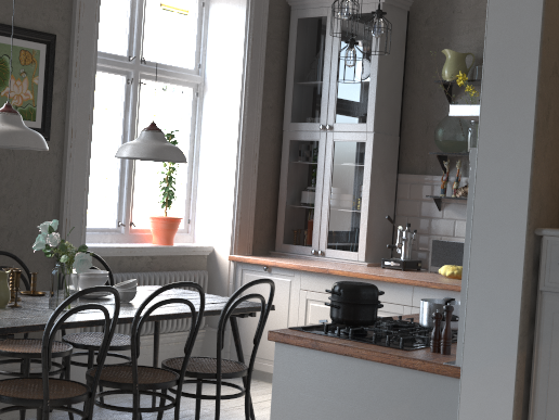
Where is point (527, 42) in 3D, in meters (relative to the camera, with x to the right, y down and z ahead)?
(0.71, -0.48, 2.76)

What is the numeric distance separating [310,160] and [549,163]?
423 centimetres

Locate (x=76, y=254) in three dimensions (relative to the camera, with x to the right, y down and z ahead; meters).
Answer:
(-0.91, 0.20, 4.26)

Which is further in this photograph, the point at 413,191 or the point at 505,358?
the point at 413,191

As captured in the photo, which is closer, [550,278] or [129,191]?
[550,278]

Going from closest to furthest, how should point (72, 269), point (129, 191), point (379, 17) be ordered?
1. point (72, 269)
2. point (379, 17)
3. point (129, 191)

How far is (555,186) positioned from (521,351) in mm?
501

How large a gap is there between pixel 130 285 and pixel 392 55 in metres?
2.93

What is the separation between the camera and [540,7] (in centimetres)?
274

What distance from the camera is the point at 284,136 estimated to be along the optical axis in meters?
7.16

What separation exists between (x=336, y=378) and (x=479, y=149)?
3.00 ft

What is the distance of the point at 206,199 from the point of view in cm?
704

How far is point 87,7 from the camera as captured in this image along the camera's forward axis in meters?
5.68

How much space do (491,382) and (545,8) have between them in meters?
1.08

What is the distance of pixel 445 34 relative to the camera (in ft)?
22.3

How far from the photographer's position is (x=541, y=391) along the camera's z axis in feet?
9.05

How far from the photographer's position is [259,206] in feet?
23.3

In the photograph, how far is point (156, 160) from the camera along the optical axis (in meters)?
4.76

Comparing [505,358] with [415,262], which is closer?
[505,358]

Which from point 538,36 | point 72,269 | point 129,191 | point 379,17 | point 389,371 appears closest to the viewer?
point 538,36

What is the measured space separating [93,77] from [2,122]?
5.45ft

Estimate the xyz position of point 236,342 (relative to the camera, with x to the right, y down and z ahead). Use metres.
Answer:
(-0.23, 0.71, 5.13)

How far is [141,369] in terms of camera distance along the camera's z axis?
15.1 feet
